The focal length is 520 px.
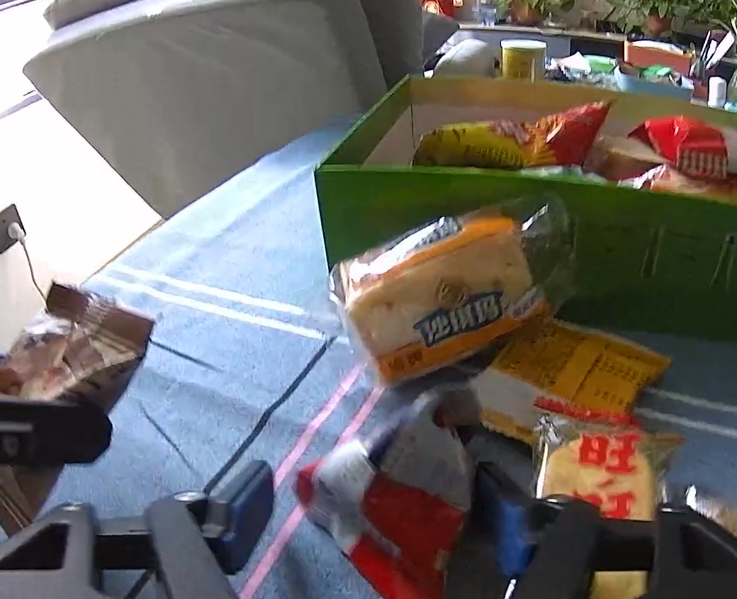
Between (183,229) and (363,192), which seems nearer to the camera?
(363,192)

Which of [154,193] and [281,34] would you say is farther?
[154,193]

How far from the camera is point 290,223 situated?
335 millimetres

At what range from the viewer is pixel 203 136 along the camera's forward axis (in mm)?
718

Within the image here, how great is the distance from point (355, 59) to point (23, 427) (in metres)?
0.556

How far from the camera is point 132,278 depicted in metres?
0.300

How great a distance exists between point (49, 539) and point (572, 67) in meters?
1.229

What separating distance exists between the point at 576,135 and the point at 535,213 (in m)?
0.133

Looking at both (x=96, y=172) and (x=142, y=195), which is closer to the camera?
(x=142, y=195)

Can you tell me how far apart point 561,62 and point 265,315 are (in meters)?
1.111

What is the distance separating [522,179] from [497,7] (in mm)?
2373

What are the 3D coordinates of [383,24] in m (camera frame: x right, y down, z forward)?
(0.018, -0.351, 0.607)

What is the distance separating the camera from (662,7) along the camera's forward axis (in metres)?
1.704

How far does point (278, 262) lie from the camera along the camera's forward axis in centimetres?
29.5

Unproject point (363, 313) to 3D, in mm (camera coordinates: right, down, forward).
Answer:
(-2, 5, 185)

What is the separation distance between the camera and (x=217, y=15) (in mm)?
518

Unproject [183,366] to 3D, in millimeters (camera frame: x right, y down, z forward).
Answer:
(-83, 29, 226)

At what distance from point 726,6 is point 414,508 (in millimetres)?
2598

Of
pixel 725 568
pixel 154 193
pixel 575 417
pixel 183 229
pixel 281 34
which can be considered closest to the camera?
pixel 725 568

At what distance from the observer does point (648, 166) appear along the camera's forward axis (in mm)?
286

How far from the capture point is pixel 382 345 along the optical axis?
0.615ft

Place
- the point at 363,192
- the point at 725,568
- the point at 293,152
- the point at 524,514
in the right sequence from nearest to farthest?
the point at 725,568, the point at 524,514, the point at 363,192, the point at 293,152

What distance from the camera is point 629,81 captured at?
0.891 m
